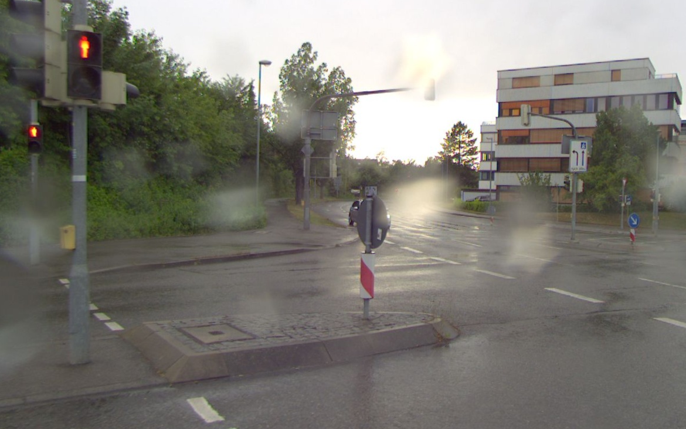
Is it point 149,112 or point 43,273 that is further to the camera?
point 149,112

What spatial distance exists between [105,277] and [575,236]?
21.1 m

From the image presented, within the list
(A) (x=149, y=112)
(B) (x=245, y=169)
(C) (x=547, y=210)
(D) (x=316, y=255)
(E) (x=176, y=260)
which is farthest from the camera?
(C) (x=547, y=210)

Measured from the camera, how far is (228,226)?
73.1 ft

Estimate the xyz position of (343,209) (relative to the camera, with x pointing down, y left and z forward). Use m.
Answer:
(-0.06, -0.01, 6.57)

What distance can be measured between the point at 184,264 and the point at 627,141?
50360 millimetres

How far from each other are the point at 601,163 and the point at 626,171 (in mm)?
2630

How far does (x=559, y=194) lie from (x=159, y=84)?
4258cm

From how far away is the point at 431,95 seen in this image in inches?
1064

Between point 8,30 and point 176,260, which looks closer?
point 8,30

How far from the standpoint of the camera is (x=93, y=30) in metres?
4.74

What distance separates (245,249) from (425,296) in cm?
904

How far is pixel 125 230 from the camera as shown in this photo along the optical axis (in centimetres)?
1772

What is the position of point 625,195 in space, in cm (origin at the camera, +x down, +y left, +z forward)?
(-159, -2500, 5042)

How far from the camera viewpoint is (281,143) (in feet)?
145

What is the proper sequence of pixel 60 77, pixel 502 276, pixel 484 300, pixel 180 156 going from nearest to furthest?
pixel 60 77
pixel 484 300
pixel 502 276
pixel 180 156

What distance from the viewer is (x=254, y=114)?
45.1m

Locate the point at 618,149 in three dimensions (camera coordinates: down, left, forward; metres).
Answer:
(-5.85, -25.83, 53.29)

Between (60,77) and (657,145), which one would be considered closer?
(60,77)

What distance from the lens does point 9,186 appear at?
52.6ft

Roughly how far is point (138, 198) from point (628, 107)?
48.8 meters

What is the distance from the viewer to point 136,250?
14.0m

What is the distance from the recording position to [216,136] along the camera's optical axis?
101ft
